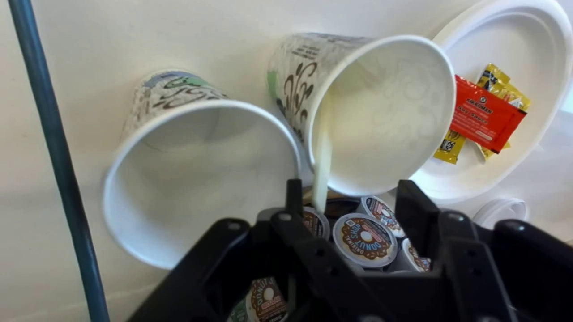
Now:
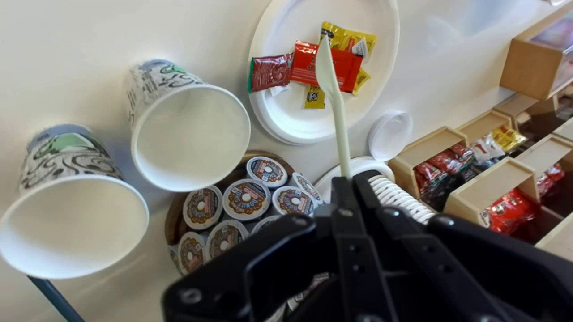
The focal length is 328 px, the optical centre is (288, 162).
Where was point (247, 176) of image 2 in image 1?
[363, 212]
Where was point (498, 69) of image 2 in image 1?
out of view
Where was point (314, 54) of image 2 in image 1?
[471, 95]
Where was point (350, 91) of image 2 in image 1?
[496, 151]
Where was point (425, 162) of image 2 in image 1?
hidden
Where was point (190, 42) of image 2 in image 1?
[358, 31]
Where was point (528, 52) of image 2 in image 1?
out of view
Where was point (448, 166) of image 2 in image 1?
hidden
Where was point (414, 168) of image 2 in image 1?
hidden
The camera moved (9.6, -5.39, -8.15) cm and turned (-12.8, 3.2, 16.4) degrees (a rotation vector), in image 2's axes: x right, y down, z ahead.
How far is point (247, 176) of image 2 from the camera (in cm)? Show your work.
Match in image 1: (363, 212)
Lens distortion: small
Corrected for the turn = (363, 212) rotated by (12.8, -3.2, -16.4) degrees = (344, 119)
Parallax in x = 344 - 247 = 97 px
Pixels from centre = 344 - 288 = 56 px
Depth = (focal length × move right - pixels from centre × move ahead) / parallax = (328 × 9.6 - 56 × (-8.15)) / 97 = (3148.8 - (-456.4)) / 97 = 3605.2 / 97 = 37.2 cm
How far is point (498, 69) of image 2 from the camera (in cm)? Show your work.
Match in image 1: out of view, so can't triangulate
Depth by eye ≈ 67.3 cm
